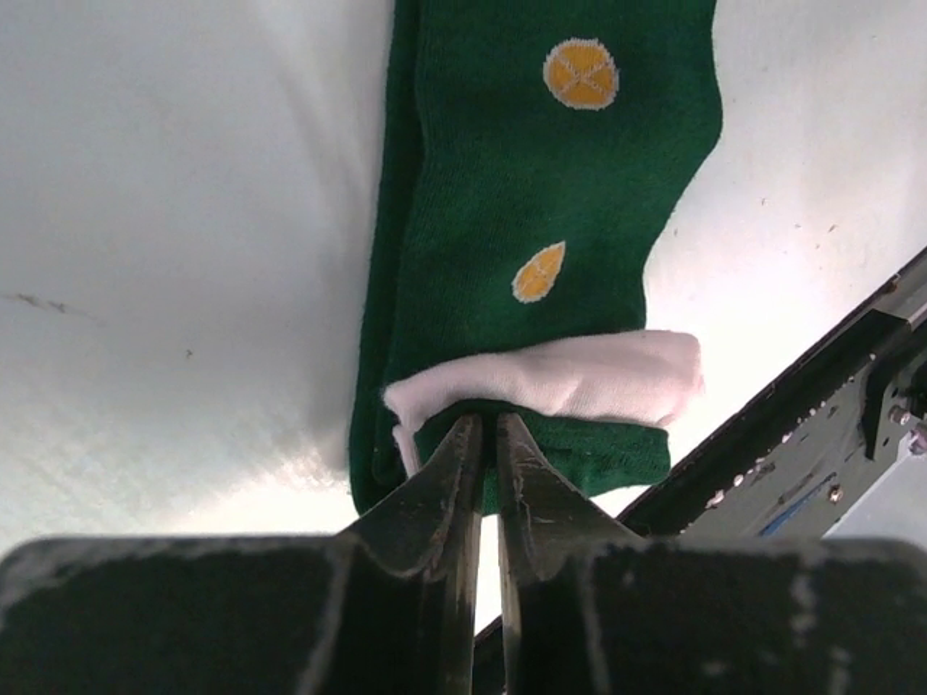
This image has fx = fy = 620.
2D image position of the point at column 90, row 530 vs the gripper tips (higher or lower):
Lower
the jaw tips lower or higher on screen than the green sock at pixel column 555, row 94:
Lower
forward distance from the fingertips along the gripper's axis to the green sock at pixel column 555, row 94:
4.1 centimetres
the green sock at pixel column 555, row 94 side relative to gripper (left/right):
Right
